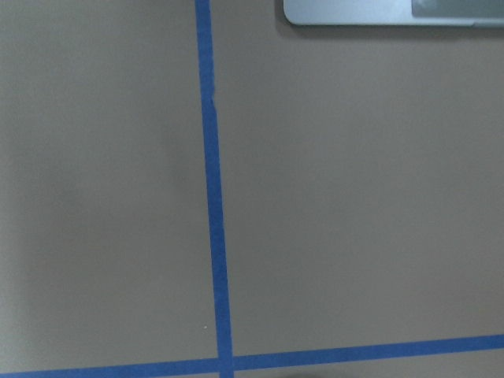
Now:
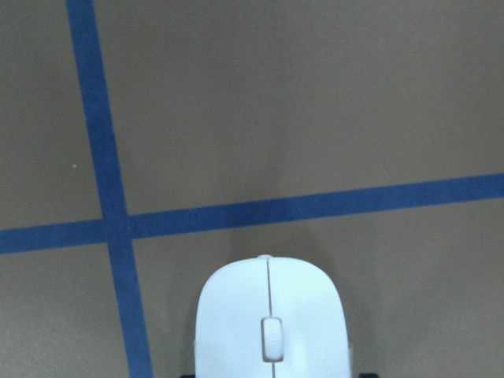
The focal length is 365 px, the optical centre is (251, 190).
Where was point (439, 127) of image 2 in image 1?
[425, 249]
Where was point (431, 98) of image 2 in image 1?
[418, 230]
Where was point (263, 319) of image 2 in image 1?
out of view
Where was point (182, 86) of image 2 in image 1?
[255, 220]
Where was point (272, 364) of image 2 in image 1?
out of view
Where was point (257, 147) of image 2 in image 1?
[303, 260]
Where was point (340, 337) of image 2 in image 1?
out of view
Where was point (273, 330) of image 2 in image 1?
out of view
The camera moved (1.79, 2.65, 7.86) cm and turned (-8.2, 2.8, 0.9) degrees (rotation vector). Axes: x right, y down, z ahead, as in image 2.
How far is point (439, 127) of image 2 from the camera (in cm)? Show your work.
Match in image 1: (425, 249)
Lens distortion: small
Corrected for the turn = (425, 249) rotated by (8.2, -2.8, -0.9) degrees = (402, 193)
Shift in y = 193 - 127 = 66 px
Pixels from centre = 193 - 190 = 3 px
Depth = (focal length * move down - pixels from centre * move ahead) / shift = (365 * 2.65 - 3 * 7.86) / 66 = (967.25 - 23.58) / 66 = 943.67 / 66 = 14.3 cm
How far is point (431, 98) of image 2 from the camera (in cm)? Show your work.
Match in image 1: (418, 230)
Lens distortion: small
Corrected for the turn = (418, 230) rotated by (8.2, -2.8, -0.9) degrees = (396, 175)
Shift in y = 175 - 98 = 77 px
Pixels from centre = 175 - 190 = -15 px
Depth = (focal length * move down - pixels from centre * move ahead) / shift = (365 * 2.65 - (-15) * 7.86) / 77 = (967.25 - (-117.9)) / 77 = 1085.15 / 77 = 14.1 cm
